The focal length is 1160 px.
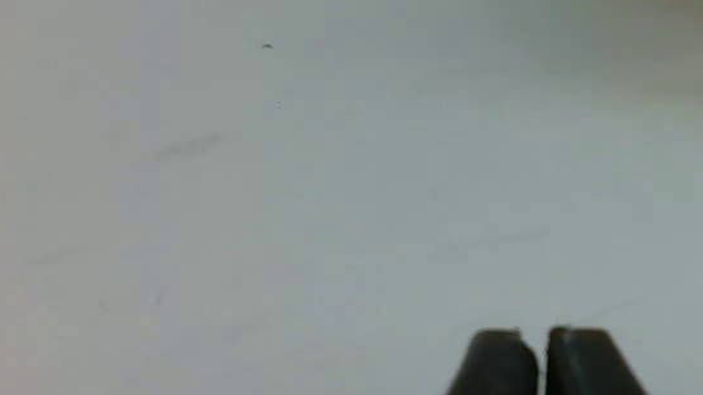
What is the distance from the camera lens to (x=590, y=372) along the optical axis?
10.4 cm

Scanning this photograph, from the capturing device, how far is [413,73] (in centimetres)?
35.7

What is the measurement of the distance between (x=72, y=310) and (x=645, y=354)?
0.145 metres

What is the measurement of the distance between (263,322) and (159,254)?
0.040m

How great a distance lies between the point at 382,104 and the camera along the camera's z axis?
348 millimetres

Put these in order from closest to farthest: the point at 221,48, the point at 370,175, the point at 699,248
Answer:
the point at 699,248, the point at 370,175, the point at 221,48

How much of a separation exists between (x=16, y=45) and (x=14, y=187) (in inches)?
2.75

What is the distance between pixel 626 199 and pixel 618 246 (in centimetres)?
1.7

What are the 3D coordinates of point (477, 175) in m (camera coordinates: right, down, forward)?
(0.035, -0.006, 0.320)

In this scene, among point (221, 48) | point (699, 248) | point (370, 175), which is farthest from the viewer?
point (221, 48)

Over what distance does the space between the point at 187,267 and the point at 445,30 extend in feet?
0.380

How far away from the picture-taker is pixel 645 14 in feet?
1.179

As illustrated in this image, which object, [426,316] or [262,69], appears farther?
[262,69]

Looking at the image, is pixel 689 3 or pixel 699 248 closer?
pixel 699 248

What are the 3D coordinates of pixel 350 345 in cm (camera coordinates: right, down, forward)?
(0.0, 3.6, 28.7)

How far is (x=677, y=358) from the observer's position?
0.875 feet

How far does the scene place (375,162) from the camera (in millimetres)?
331

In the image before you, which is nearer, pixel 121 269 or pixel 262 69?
pixel 121 269

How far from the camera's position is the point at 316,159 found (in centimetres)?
33.6

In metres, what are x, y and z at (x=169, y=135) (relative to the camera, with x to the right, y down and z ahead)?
(-0.053, -0.019, 0.354)

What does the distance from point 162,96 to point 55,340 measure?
92mm

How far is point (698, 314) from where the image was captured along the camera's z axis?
0.274m

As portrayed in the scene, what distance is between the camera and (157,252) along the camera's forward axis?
32.0cm
